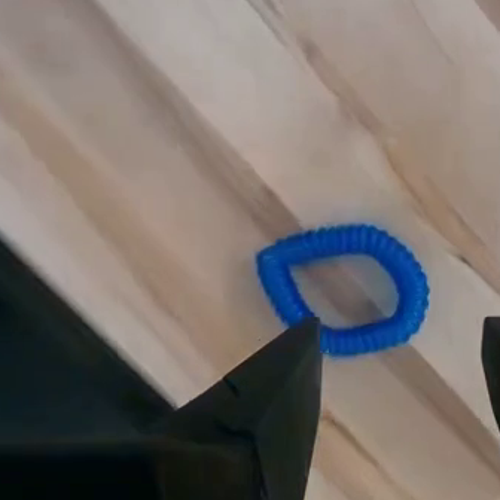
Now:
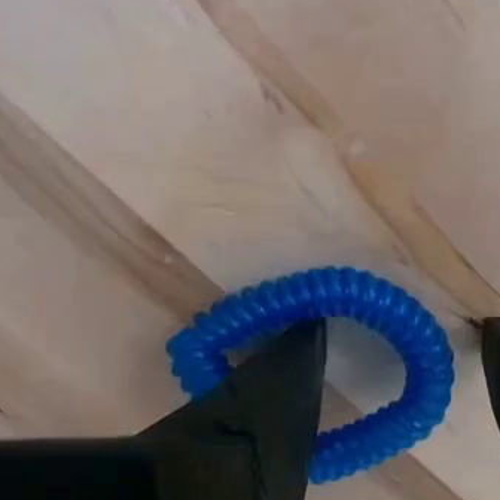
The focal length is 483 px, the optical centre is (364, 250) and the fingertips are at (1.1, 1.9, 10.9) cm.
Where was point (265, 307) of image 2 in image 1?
[319, 242]
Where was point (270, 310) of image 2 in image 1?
[322, 244]
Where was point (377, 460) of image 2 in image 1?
[382, 347]
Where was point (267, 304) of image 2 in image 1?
[321, 241]
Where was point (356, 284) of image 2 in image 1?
[375, 238]
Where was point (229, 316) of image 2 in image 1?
[297, 245]
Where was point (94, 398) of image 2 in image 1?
[208, 285]
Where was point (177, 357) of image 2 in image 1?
[261, 265]
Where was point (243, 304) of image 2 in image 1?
[306, 239]
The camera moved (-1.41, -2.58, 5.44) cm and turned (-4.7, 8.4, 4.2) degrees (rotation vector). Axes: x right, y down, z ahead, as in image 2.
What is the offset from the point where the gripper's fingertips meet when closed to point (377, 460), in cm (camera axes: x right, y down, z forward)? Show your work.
Match in image 1: (382, 347)
Lens distortion: small
Corrected for the turn = (382, 347) rotated by (4.7, -8.4, -4.2) degrees = (317, 308)
Parallax in y = 308 − 460 = -152 px
Pixels from centre = 308 − 250 = 58 px
Depth = (focal length × move down − pixels from centre × move ahead) / parallax = (483 × (-2.58) − 58 × 5.44) / (-152) = (-1246.14 − 315.52) / (-152) = -1561.66 / (-152) = 10.3 cm
Right of the camera = (x − centre x) × depth / focal length = (377 − 364) × 10.3 / 483 = 0.3 cm
Down from the camera = (y − centre y) × depth / focal length = (460 − 250) × 10.3 / 483 = 4.5 cm
Offset = (right, down, depth) − fingertips = (0.3, 4.5, 10.3) − (1.1, 1.9, 10.9) = (-0.8, 2.6, -0.6) cm
Between the fingers? no
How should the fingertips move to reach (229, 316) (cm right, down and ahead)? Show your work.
Match in image 1: (297, 245)
Lens distortion: small
Corrected for the turn = (297, 245) rotated by (4.7, -8.4, -4.2) degrees = (221, 212)
Parallax in y = 212 − 316 = -104 px
Pixels from centre = 212 − 250 = -38 px
Depth = (focal length × move down − pixels from centre × move ahead) / parallax = (483 × (-2.58) − (-38) × 5.44) / (-104) = (-1246.14 − (-206.72)) / (-104) = -1039.42 / (-104) = 10.0 cm
Right of the camera = (x − centre x) × depth / focal length = (229 − 364) × 10.0 / 483 = -2.8 cm
Down from the camera = (y − centre y) × depth / focal length = (316 − 250) × 10.0 / 483 = 1.4 cm
Offset = (right, down, depth) − fingertips = (-2.8, 1.4, 10.0) − (1.1, 1.9, 10.9) = (-3.9, -0.5, -0.9) cm
Between the fingers? maybe
